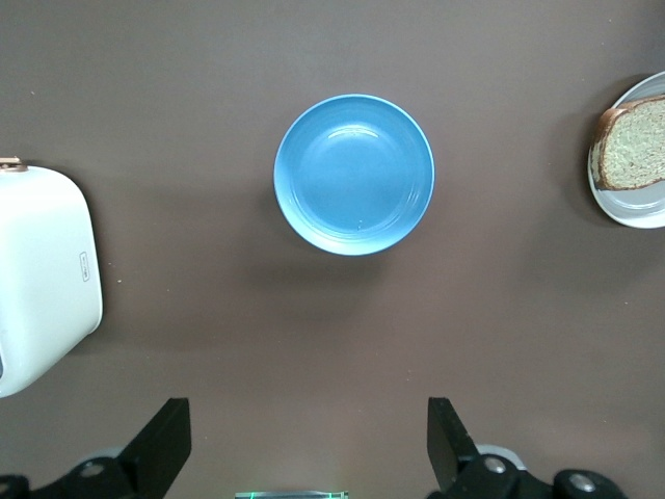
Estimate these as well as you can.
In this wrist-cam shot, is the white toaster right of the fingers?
No

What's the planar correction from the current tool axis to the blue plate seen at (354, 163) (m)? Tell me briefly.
Shift 0.033 m to the right and 0.146 m up.

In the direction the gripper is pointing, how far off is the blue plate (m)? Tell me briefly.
About 0.360 m.

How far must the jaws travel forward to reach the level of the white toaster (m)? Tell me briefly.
0.270 m more.

